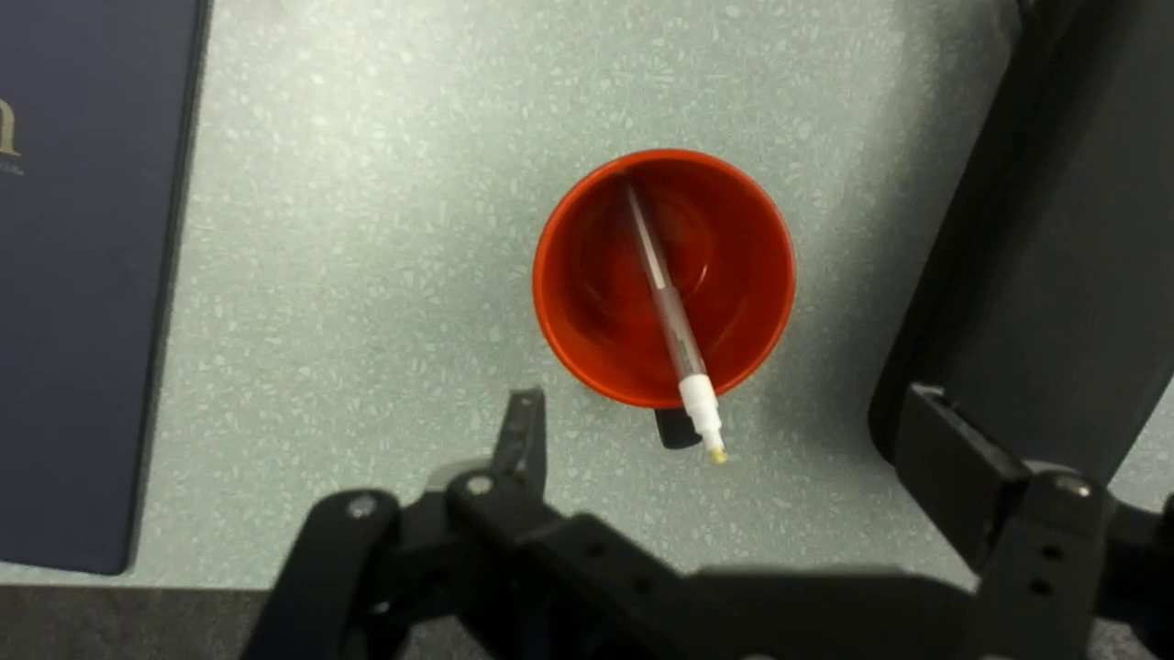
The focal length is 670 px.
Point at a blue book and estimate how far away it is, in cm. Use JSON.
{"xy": [99, 58], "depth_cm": 27.7}
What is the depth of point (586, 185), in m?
0.219
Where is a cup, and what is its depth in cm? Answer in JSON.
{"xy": [715, 216], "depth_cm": 27.0}
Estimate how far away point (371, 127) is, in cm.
29.5
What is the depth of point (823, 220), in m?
0.310
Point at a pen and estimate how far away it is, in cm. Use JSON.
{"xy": [694, 383], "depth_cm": 22.8}
